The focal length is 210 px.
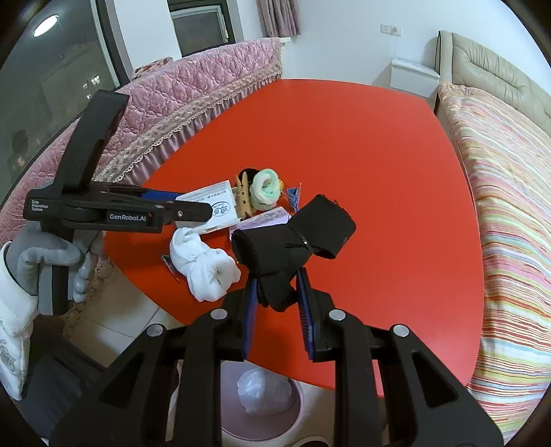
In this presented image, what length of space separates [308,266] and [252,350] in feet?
0.305

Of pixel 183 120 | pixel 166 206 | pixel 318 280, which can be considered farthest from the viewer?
pixel 183 120

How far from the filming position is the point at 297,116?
0.397m

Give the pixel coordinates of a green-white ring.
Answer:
(265, 185)

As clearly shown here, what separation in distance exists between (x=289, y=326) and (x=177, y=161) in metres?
0.342

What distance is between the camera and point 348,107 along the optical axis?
410 mm

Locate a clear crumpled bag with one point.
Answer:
(263,396)

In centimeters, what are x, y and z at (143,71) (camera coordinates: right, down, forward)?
(-61.7, -71.1, 64.7)

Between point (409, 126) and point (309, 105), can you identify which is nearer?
point (409, 126)

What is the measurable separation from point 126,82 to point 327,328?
1.307 metres

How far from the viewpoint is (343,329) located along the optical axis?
69mm

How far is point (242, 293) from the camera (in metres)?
0.095

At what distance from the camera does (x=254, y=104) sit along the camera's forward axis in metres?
0.482

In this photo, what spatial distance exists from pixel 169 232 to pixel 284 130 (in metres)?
0.264

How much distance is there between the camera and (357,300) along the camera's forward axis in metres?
0.170

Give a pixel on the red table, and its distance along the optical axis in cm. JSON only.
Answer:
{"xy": [362, 144], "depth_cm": 31.0}

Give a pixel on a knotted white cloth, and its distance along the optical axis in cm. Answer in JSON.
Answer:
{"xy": [202, 264], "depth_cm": 17.2}

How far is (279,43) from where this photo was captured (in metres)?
0.534

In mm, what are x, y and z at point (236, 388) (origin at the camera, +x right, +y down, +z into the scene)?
(-108, 453, 448)

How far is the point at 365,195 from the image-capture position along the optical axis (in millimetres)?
242

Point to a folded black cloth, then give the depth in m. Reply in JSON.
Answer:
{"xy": [296, 247], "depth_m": 0.113}

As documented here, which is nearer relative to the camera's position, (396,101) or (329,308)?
(329,308)
